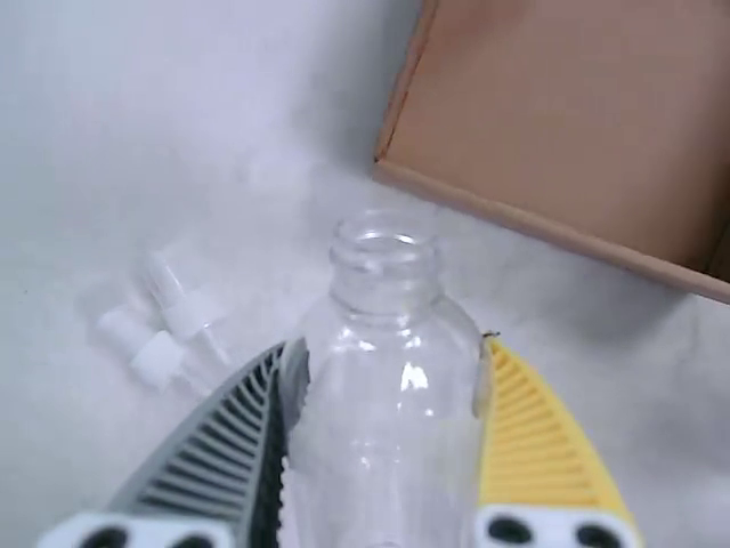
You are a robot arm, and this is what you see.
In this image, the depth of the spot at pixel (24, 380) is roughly 0.228 meters.
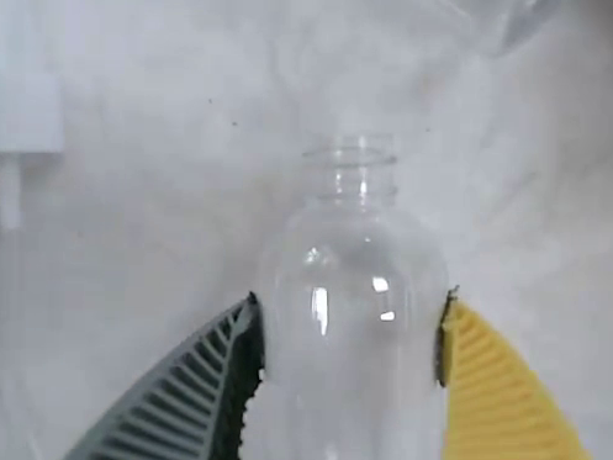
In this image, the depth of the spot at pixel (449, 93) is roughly 0.120 meters.
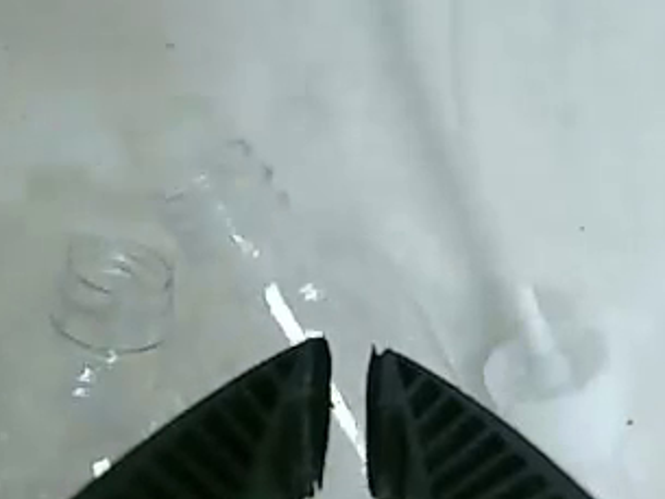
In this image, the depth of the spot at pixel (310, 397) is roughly 0.127 meters.
